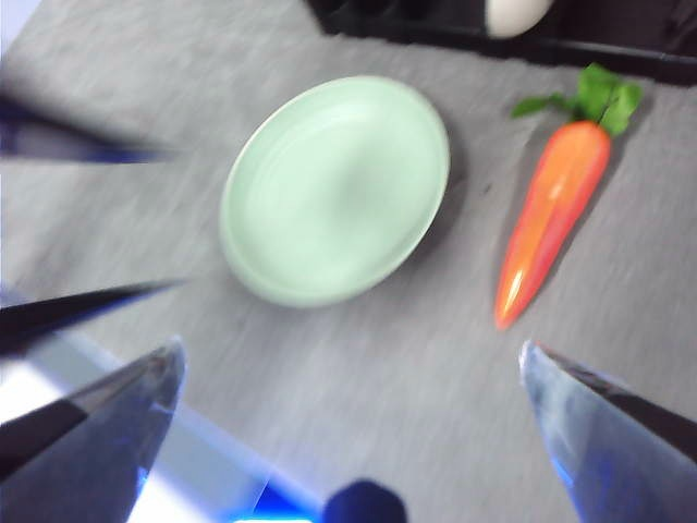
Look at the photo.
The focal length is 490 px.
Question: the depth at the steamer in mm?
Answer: I can't find the steamer in this picture.

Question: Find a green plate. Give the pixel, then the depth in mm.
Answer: (x=338, y=186), 424 millimetres

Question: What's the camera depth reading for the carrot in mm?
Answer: It's about 319 millimetres away.

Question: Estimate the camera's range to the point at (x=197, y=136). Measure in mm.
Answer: Approximately 512 millimetres.

